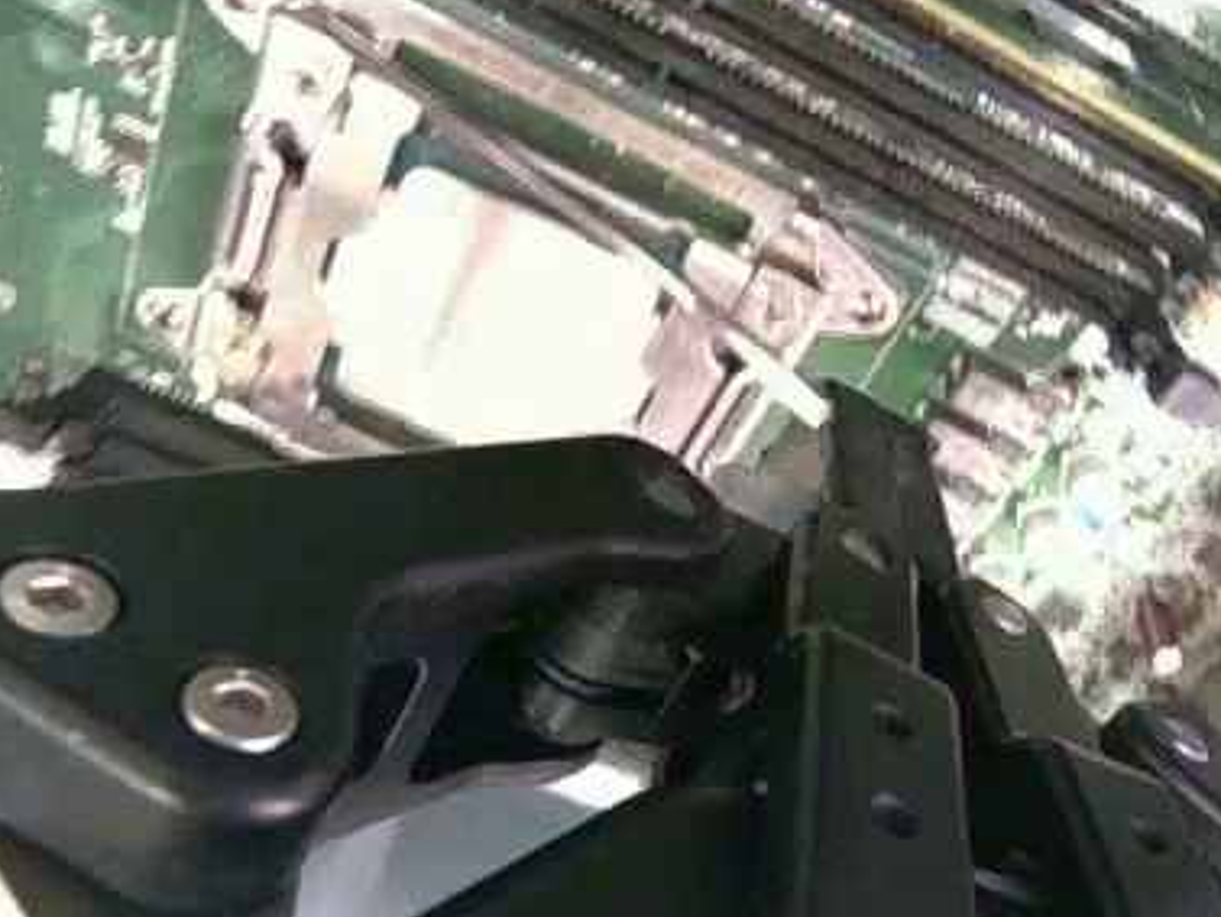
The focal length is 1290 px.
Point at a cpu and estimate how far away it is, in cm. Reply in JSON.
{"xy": [493, 312], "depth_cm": 18.8}
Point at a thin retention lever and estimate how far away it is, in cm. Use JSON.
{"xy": [555, 183], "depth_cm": 17.7}
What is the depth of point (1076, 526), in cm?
20.9
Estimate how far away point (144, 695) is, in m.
0.068
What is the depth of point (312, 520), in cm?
8.6
